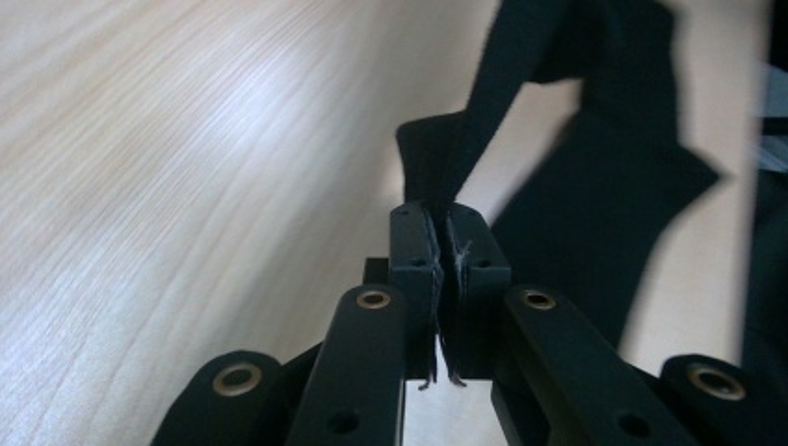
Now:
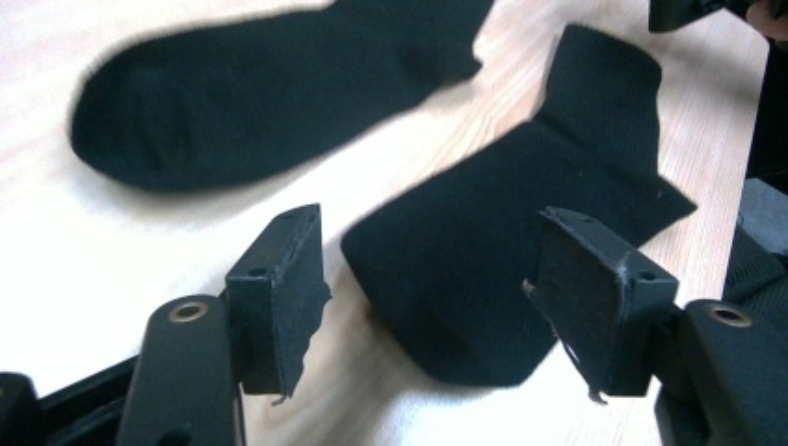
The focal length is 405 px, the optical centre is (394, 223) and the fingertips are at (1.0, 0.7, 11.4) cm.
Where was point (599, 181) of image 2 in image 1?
[645, 161]
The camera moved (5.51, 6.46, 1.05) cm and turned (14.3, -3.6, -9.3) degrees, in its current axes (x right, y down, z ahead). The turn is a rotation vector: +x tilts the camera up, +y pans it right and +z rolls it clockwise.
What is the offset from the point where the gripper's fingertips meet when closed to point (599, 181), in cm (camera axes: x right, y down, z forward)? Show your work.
Match in image 1: (645, 161)
Lens distortion: small
With the camera's turn undone = (645, 161) rotated by (-14.3, 3.6, 9.3) degrees = (682, 307)
Disparity in y = 307 - 181 = 126 px
Pixels from centre = 307 - 223 = 84 px
Depth = (focal length × move down - pixels from centre × move ahead) / disparity = (405 × 6.46 - 84 × 1.05) / 126 = (2616.3 - 88.2) / 126 = 2528.1 / 126 = 20.1 cm
Right of the camera = (x - centre x) × depth / focal length = (599 - 394) × 20.1 / 405 = 10.2 cm
Down from the camera = (y - centre y) × depth / focal length = (181 - 223) × 20.1 / 405 = -2.1 cm
From the fingertips = (right, down, depth) - fingertips = (10.2, -2.1, 20.1) - (1.0, 0.7, 11.4) = (9.2, -2.8, 8.7) cm
Between the fingers? no
